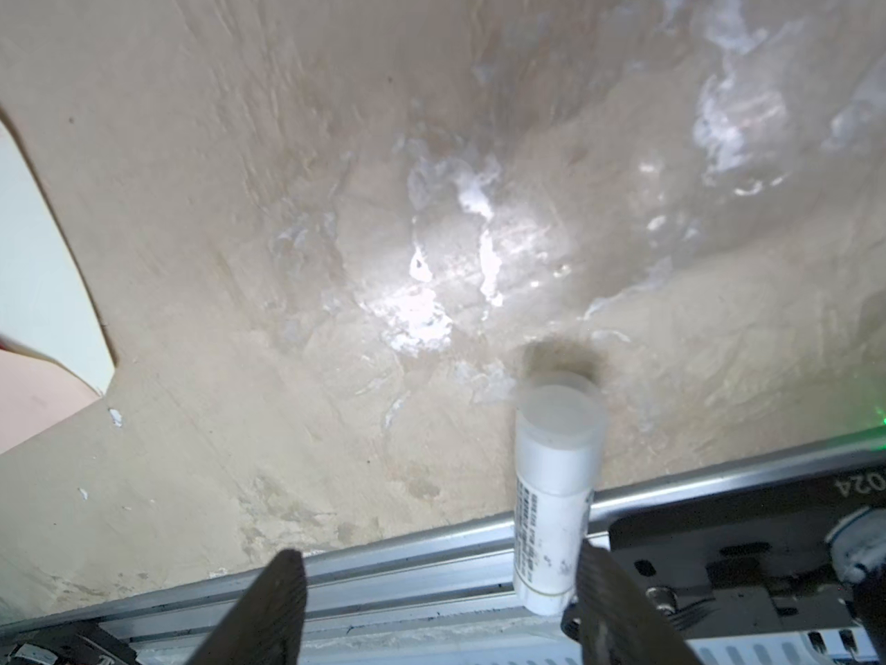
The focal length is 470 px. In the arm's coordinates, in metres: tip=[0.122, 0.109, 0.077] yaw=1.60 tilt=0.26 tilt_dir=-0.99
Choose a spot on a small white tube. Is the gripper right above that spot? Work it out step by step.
Small white tube: at (563, 413)
Where the gripper would land: (482, 362)
Error right in the image ≈ 0.025 m
Error up in the image ≈ -0.001 m
Image right, in the arm's axes = (cos(yaw), sin(yaw)) = (cos(1.60), sin(1.60)) = (-0.029, 1.000)
Image up, in the arm's axes = (-sin(yaw), cos(yaw)) = (-1.000, -0.029)
Move = error right * image right + error up * image up = 0.025 * (-0.029, 1.000) + (-0.001) * (-1.000, -0.029) = (0.000, 0.025) m
New position = tip + move = (0.122, 0.109) + (0.000, 0.025) = (0.122, 0.134) m
Distance to move = sqrt(0.000^2 + 0.025^2) = 0.025 m
Lined up (within 0.02 m)? 0.025 >= 0.02, so no
